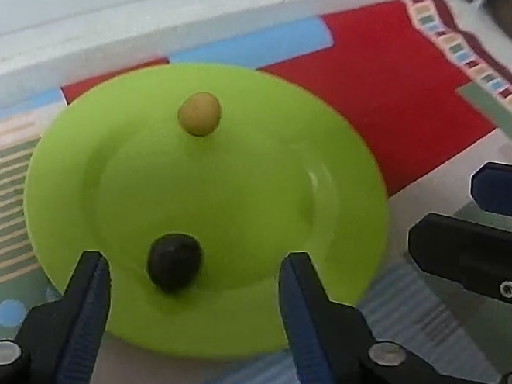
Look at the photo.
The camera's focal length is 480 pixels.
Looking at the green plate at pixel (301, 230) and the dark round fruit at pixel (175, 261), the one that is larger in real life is the green plate.
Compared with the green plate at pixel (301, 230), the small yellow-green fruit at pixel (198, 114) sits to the left in the photo.
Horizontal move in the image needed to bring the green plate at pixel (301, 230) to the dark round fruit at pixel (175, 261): left.
